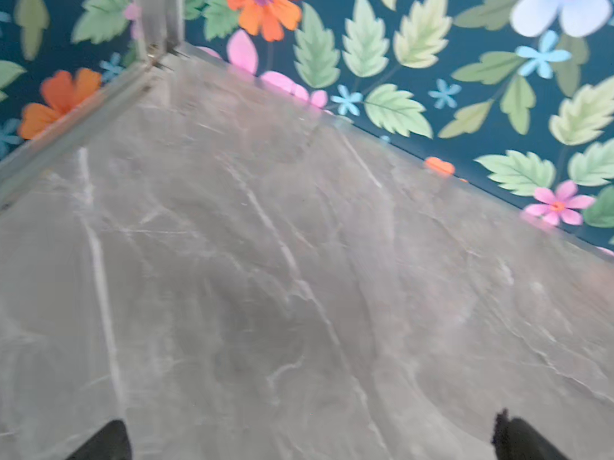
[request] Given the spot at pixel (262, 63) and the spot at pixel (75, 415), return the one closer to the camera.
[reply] The spot at pixel (75, 415)
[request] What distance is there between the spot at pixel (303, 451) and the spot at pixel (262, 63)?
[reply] 36.4 centimeters
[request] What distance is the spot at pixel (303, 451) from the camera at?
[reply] 22.1 centimeters
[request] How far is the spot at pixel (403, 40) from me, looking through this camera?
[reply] 35.2 centimeters
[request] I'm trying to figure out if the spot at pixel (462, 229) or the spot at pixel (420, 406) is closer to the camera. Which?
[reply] The spot at pixel (420, 406)
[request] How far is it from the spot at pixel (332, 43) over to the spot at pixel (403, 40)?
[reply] 7.2 centimeters
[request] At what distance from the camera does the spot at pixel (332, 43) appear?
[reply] 38.0 centimeters
